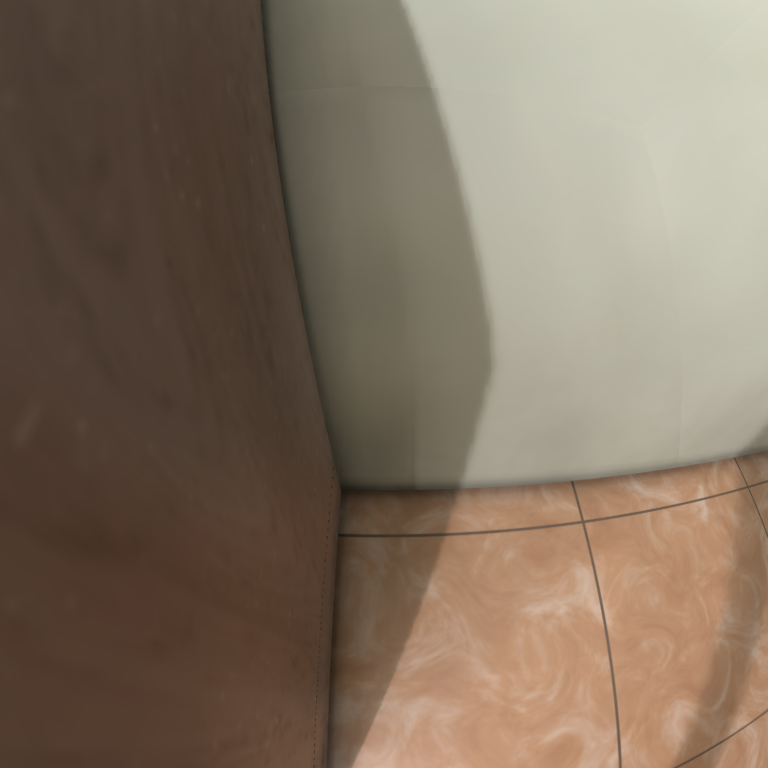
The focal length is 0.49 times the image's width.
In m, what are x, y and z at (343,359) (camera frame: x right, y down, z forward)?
(-0.037, -0.022, 0.342)

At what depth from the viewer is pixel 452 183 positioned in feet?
0.74

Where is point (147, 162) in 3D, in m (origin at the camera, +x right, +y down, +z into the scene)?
(-0.071, -0.066, 0.085)

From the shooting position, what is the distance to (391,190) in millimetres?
230

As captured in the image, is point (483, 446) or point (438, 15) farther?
point (483, 446)

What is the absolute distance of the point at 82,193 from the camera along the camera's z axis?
0.201ft

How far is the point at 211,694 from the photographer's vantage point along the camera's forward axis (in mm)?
104

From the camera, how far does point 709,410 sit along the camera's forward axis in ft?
1.31

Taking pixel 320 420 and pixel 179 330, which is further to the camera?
pixel 320 420

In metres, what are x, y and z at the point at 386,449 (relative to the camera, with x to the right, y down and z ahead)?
(0.003, 0.078, 0.445)

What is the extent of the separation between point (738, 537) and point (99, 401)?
2.568 ft

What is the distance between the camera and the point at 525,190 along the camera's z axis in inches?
8.86

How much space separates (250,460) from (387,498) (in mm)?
358

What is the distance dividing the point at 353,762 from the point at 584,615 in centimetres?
33.1

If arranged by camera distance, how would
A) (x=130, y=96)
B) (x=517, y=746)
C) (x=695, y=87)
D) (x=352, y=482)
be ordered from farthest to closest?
(x=352, y=482)
(x=517, y=746)
(x=695, y=87)
(x=130, y=96)

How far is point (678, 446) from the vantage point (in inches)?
18.16

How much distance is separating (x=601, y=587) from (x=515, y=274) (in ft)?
1.38

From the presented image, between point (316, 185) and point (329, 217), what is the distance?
0.03 metres

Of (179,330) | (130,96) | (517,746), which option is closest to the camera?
(130,96)

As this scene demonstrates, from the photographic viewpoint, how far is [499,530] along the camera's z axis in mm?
470

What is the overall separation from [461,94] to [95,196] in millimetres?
210

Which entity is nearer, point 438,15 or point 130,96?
point 130,96

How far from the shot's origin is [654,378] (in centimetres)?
35.5
